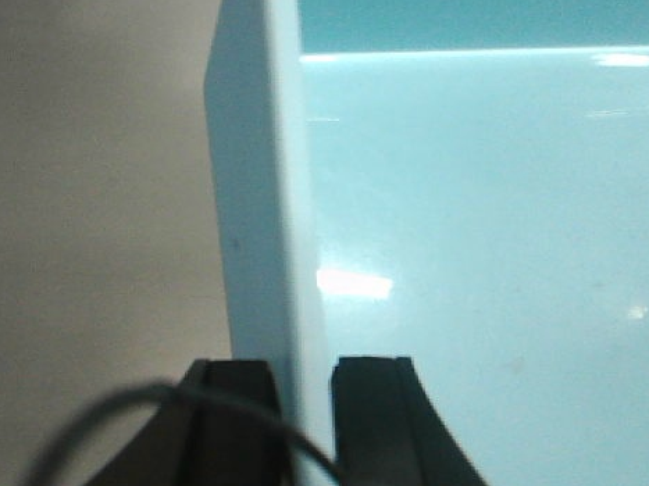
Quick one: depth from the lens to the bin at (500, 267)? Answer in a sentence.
The z-distance from the camera to the bin at (500, 267) is 21.5cm.
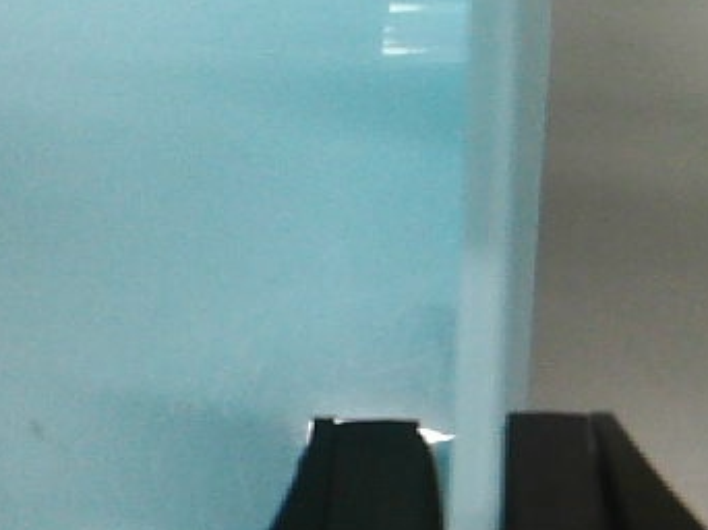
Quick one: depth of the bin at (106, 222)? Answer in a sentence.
The z-distance from the camera to the bin at (106, 222) is 26.1cm.
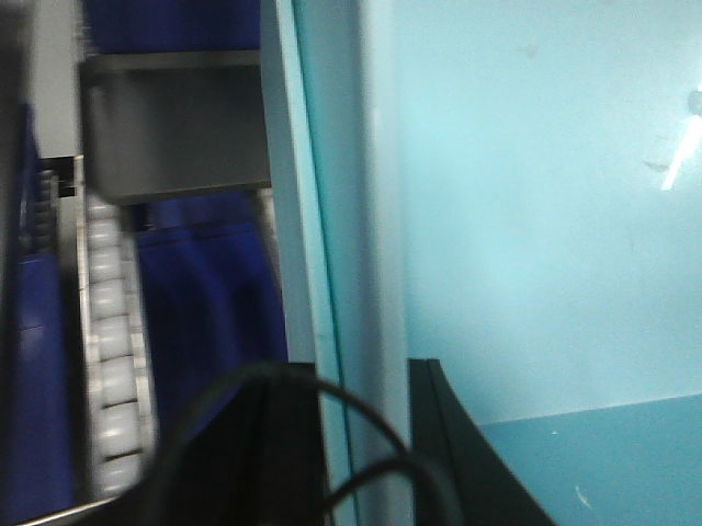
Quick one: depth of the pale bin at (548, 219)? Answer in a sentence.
The z-distance from the camera to the pale bin at (548, 219) is 20.1cm.
